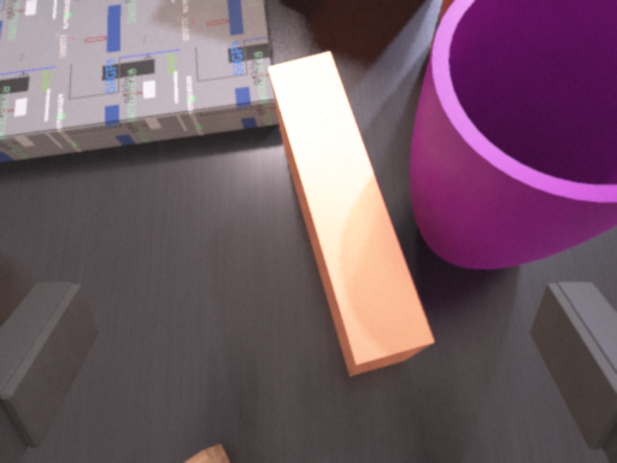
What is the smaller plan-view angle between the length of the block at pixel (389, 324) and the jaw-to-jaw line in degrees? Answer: 75
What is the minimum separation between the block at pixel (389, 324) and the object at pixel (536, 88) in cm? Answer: 1.3
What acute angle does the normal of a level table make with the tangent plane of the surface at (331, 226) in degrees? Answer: 90
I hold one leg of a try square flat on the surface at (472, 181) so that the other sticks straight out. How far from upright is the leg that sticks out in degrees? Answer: 90
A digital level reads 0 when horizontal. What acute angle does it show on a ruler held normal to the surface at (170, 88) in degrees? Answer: 90
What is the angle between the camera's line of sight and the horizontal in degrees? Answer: 70
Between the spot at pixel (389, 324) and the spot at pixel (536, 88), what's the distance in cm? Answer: 10.4
